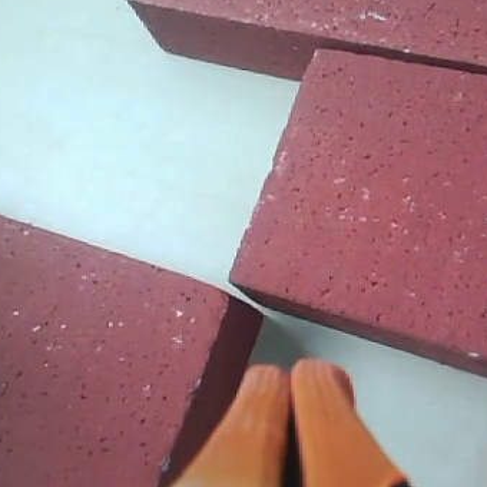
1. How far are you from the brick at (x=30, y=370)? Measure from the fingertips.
22.0 cm
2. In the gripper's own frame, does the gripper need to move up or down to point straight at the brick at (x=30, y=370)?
down
